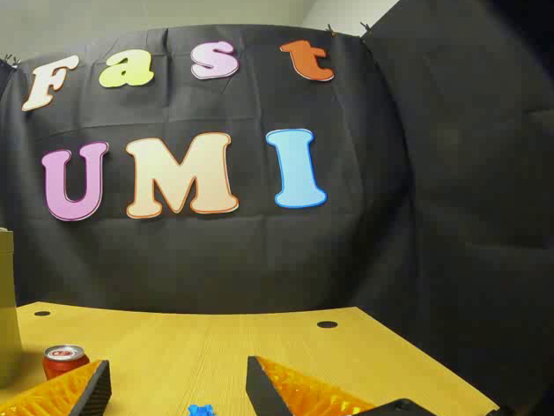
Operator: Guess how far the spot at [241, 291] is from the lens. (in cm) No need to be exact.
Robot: I'd say 81 centimetres.
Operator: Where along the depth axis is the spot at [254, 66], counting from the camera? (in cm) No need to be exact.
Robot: Roughly 101 centimetres from the viewpoint.
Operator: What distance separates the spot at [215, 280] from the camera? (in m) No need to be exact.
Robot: 0.81 metres or so.
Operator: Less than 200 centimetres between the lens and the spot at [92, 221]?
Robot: Yep
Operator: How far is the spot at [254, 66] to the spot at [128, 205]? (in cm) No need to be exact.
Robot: I'd say 76 centimetres.
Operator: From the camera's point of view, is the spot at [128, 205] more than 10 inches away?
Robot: Yep
